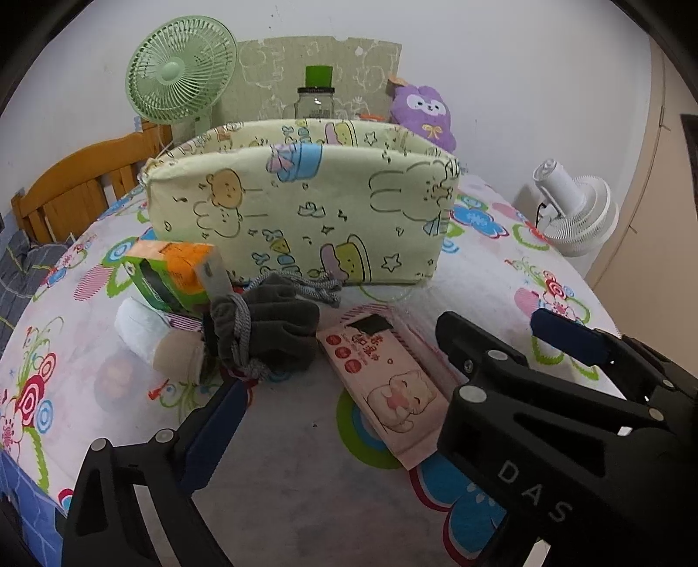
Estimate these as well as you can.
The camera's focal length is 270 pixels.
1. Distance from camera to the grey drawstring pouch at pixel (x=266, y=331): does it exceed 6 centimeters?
Yes.
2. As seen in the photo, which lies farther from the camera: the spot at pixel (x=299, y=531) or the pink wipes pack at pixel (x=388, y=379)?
The pink wipes pack at pixel (x=388, y=379).
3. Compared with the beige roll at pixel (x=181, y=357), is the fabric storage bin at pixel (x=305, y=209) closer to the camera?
No.
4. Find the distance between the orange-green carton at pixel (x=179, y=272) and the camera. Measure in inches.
4.7 inches.
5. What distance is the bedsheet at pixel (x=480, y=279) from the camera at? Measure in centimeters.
21.4 centimeters.
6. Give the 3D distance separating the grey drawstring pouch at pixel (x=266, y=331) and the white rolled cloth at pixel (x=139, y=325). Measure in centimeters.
9.3 centimeters.
